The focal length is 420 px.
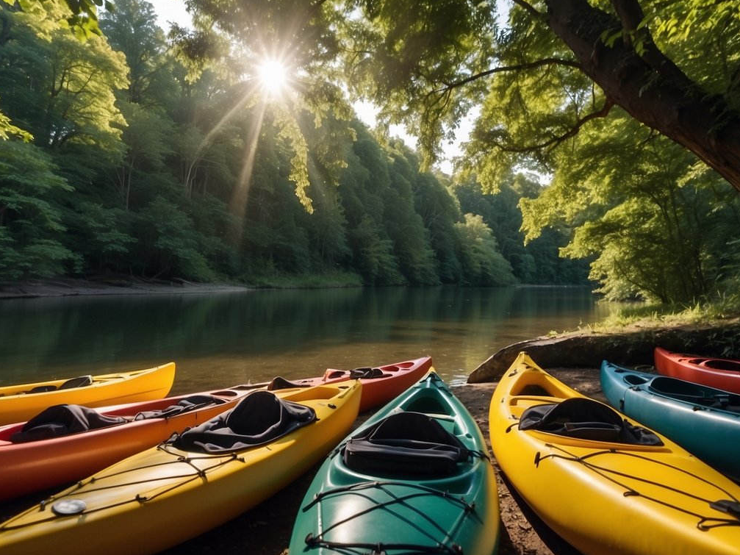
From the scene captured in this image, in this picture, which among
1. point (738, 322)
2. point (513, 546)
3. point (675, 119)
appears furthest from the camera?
point (738, 322)

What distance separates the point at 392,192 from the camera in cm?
4724

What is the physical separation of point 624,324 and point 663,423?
5484 mm

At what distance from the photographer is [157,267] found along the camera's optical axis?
25.4 metres

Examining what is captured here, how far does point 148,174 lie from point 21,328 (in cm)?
1758

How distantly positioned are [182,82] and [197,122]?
156 inches

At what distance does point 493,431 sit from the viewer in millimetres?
3842

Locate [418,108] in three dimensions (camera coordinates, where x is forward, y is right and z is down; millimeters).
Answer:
(8781, 1025, -3512)

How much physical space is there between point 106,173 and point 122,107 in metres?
3.97

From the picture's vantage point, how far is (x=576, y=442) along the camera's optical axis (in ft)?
9.51

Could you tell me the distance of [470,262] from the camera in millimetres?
53570

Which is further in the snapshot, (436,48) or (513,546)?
(436,48)

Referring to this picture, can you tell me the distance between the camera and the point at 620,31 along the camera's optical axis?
13.2 feet

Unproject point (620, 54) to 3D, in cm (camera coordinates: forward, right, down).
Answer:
(458, 277, -246)

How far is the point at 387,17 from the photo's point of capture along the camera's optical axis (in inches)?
299

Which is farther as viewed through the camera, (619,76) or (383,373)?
(383,373)

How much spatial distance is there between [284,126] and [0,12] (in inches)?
917

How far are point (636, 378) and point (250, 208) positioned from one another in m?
34.4

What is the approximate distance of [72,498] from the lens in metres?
2.39

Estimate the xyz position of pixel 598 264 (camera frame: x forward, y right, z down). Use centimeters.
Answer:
(1403, 780, -44)

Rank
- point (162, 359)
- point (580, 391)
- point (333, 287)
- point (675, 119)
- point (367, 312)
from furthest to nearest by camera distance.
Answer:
point (333, 287), point (367, 312), point (162, 359), point (580, 391), point (675, 119)

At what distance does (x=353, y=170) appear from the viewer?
1646 inches

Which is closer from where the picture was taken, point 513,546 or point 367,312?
point 513,546
